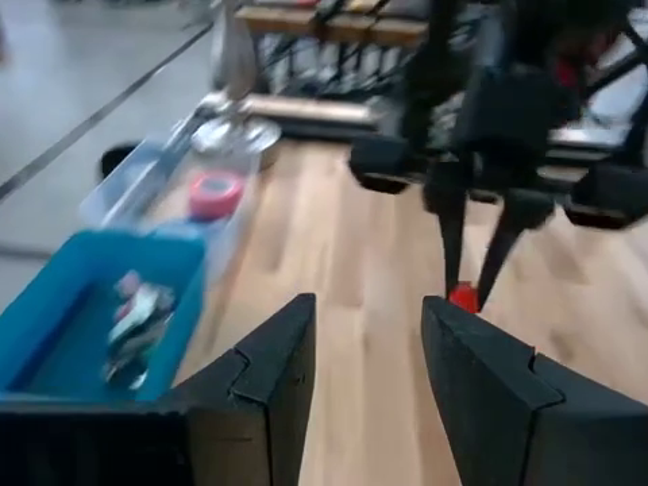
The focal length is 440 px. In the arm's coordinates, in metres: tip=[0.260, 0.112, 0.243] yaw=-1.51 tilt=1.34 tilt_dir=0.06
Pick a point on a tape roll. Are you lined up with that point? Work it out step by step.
Tape roll: at (216, 188)
Spot straight below the gripper: below the image
Gap right in the image ≈ -0.143 m
Gap up in the image ≈ 0.379 m
Image right, in the arm's axes = (cos(yaw), sin(yaw)) = (cos(-1.51), sin(-1.51)) = (0.061, -0.998)
Image up, in the arm's axes = (-sin(yaw), cos(yaw)) = (0.998, 0.061)
Move = gap right × image right + gap up × image up = -0.143 × (0.061, -0.998) + 0.379 × (0.998, 0.061) = (0.370, 0.166) m
Target = tip + move = (0.260, 0.112) + (0.370, 0.166) = (0.630, 0.278) m
Length of the move = √(0.370² + 0.166²) = 0.406 m
Lined up (within 0.02 m)? 0.406 ≥ 0.02, so no
